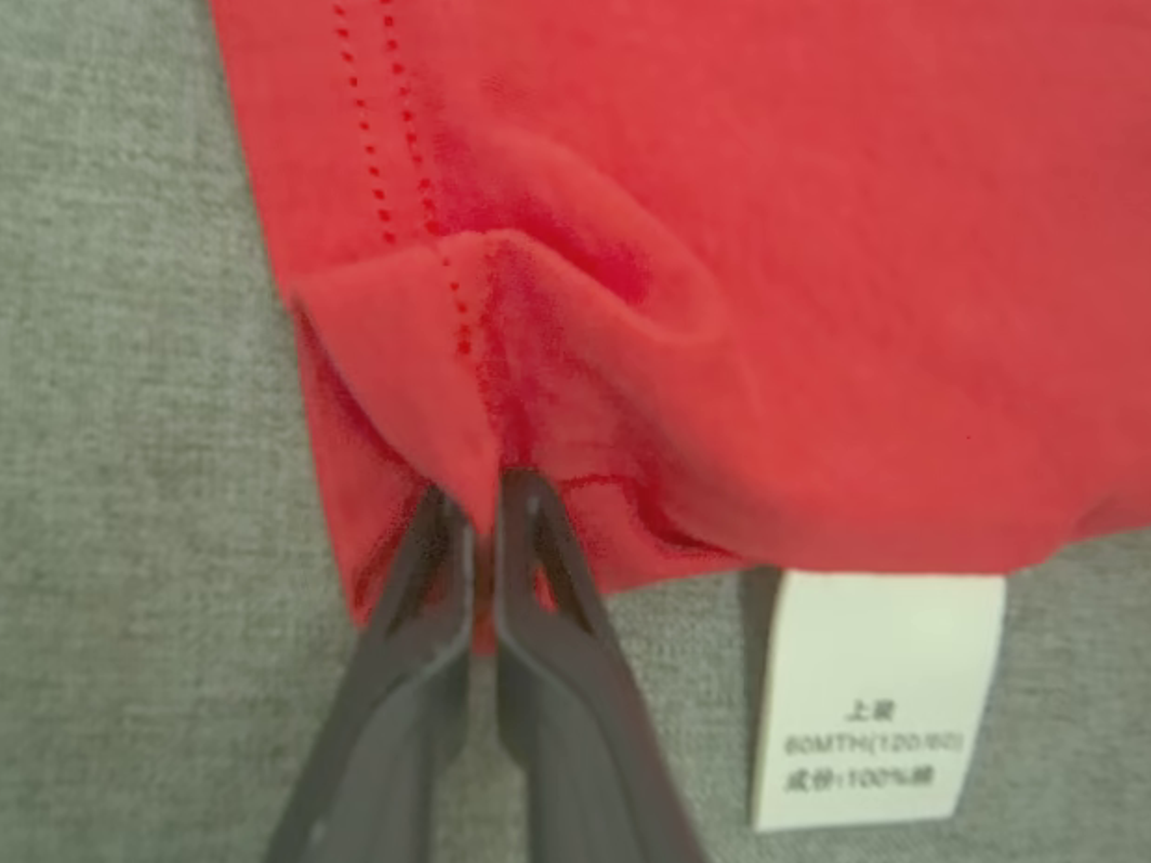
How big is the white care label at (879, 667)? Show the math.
Actual size ≈ 2.7 cm
Edge pixels: (875, 824), (882, 575)
Size in the image = sqrt((882 - 875)^2 + (824 - 575)^2) = 249 px
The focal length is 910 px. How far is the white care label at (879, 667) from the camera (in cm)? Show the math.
Depth = focal length * actual size / size in the image = 910 * 2.7 / 249 = 9.9 cm
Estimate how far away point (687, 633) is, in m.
0.097
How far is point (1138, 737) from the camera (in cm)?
10.6
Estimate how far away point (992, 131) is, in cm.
11.5
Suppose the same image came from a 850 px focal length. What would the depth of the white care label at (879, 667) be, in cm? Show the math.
Depth = focal length * actual size / size in the image = 850 * 2.7 / 249 = 9.2 cm
